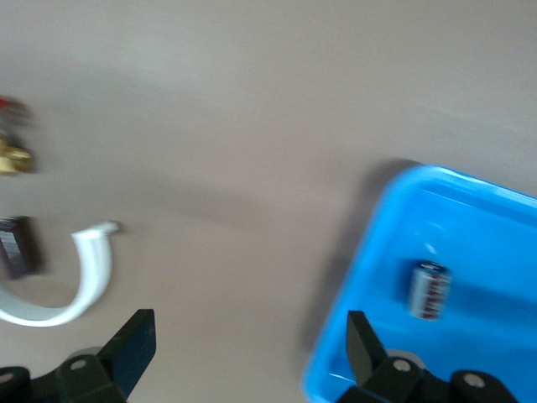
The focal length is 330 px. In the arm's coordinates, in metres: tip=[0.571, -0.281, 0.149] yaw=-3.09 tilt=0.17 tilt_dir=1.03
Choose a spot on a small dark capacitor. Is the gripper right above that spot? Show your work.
Small dark capacitor: pixel (428, 290)
Where the gripper would land: (275, 233)
Gap right in the picture ≈ 0.135 m
Gap up in the picture ≈ -0.041 m
Picture right, in the arm's axes = (cos(yaw), sin(yaw)) = (cos(-3.09), sin(-3.09)) = (-0.999, -0.052)
Picture up, in the arm's axes = (-sin(yaw), cos(yaw)) = (0.052, -0.999)
Move = gap right × picture right + gap up × picture up = 0.135 × (-0.999, -0.052) + (-0.041) × (0.052, -0.999) = (-0.137, 0.034) m
Goal = tip + move = (0.571, -0.281) + (-0.137, 0.034) = (0.434, -0.247) m
Length of the move = √((-0.137)² + 0.034²) = 0.141 m
Lined up (within 0.02 m)? 0.141 ≥ 0.02, so no
